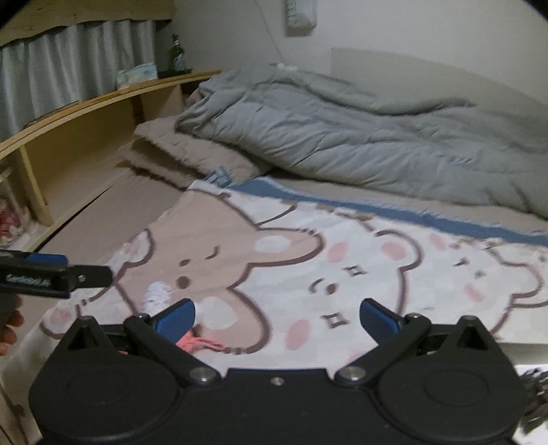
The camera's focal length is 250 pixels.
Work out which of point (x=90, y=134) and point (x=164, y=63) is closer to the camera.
point (x=90, y=134)

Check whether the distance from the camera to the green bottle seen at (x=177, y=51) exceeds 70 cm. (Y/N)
Y

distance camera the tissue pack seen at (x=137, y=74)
75.4 cm

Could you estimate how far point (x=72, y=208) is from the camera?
56.3 cm

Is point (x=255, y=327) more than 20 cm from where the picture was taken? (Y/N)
Y

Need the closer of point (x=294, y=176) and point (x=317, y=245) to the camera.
point (x=317, y=245)

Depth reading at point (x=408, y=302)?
33.4 cm

